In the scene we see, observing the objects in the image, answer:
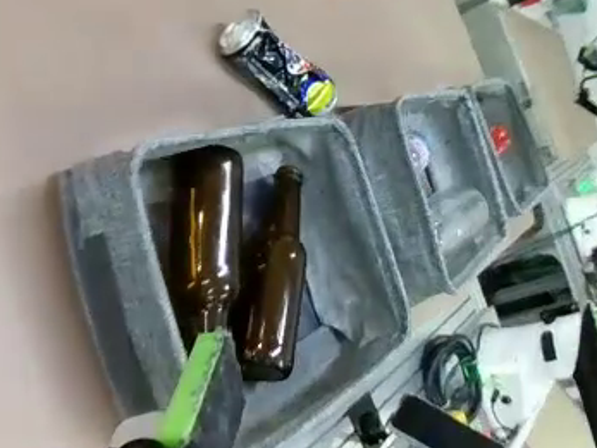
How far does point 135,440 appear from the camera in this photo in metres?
0.106

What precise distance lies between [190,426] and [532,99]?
2.272 m

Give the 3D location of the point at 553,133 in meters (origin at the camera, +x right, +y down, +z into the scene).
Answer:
(0.951, -0.325, 2.182)

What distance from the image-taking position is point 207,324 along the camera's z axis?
1.471ft

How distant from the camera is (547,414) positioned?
1.233 metres

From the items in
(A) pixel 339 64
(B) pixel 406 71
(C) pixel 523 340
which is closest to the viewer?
(A) pixel 339 64

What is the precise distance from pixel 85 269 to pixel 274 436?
171mm

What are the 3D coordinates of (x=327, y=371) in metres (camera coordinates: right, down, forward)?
(0.027, 0.137, 0.570)

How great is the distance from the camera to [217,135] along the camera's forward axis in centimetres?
42.2

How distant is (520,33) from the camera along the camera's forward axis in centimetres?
224.1

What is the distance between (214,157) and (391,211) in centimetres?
23.2

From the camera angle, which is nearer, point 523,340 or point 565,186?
point 523,340

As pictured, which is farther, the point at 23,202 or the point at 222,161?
the point at 222,161

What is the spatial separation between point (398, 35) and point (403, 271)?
46.8 centimetres

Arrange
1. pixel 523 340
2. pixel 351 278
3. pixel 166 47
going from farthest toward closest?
pixel 523 340, pixel 351 278, pixel 166 47

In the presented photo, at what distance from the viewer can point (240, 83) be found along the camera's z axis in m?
0.608

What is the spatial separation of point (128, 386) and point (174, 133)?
221 millimetres

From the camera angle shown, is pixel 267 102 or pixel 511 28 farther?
pixel 511 28

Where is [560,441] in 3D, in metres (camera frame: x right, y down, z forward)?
(0.558, 0.477, 1.212)

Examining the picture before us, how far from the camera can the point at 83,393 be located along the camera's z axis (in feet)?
1.295

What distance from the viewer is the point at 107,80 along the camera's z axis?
47.5 centimetres

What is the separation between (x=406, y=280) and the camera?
2.122ft

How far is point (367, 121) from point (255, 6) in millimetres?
182
